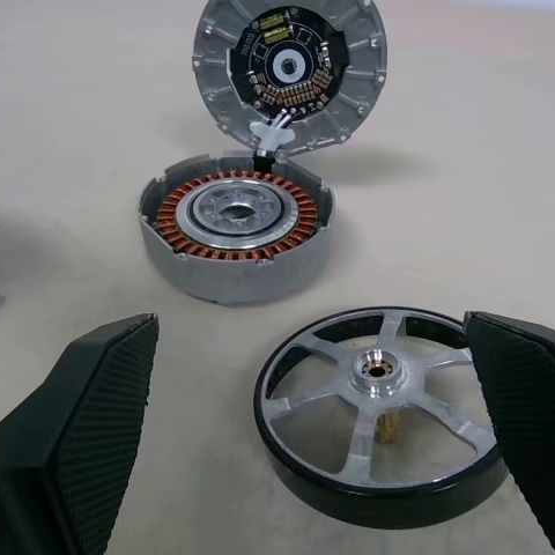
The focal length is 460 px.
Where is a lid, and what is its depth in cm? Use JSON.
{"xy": [291, 75], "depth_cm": 22.6}
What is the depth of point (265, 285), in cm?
19.5
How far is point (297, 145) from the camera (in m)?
0.241
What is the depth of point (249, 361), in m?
0.180
